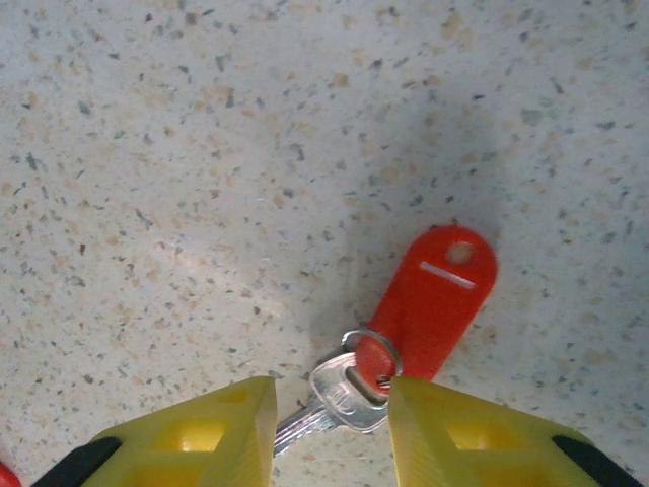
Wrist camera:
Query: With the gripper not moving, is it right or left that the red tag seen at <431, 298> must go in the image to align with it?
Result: left
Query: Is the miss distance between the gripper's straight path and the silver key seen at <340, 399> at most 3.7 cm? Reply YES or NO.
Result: YES
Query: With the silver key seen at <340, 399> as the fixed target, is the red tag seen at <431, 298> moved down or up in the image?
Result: down
